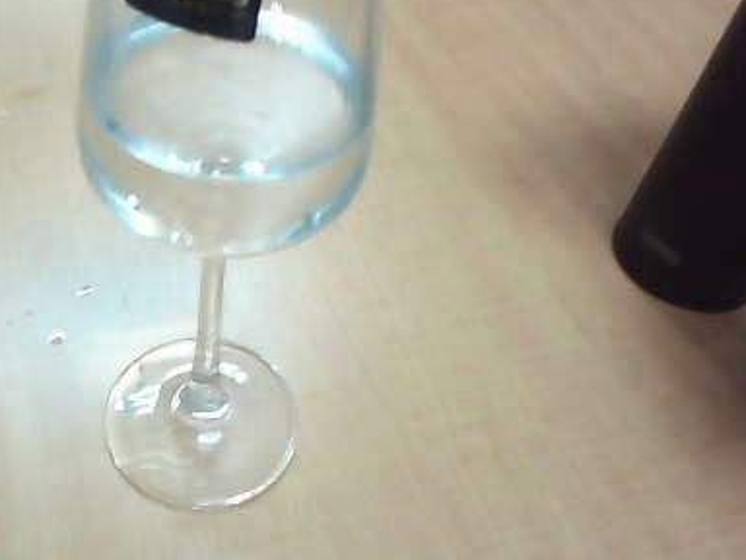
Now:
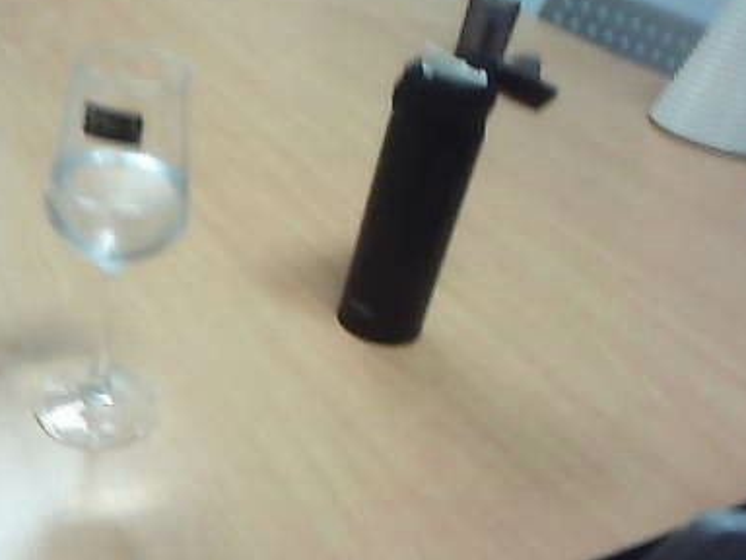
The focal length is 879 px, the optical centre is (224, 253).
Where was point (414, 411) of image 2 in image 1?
[743, 456]
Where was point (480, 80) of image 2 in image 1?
out of view
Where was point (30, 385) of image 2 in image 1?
[100, 374]
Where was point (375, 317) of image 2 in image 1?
[685, 268]
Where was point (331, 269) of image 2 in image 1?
[607, 153]
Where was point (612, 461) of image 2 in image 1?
out of view
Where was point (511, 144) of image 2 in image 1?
out of view
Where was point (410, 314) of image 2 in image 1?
out of view
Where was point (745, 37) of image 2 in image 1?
out of view
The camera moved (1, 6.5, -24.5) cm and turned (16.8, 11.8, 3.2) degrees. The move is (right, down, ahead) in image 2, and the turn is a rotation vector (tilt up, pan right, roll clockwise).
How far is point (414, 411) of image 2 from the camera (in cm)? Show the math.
Same point in image 1: (743, 456)
Lens distortion: small
Corrected for the turn = (743, 456) rotated by (-16.8, -11.8, -3.2) degrees = (580, 693)
Parallax in y = 693 - 411 = 282 px
Pixels from centre = 693 - 253 = 440 px
Depth = (focal length * move down - pixels from centre * move ahead) / parallax = (879 * 6.5 - 440 * (-24.5)) / 282 = (5713.5 - (-10780)) / 282 = 16493.5 / 282 = 58.5 cm
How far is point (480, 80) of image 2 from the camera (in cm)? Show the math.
Same point in image 1: out of view, so can't triangulate
Estimated depth: about 56.1 cm
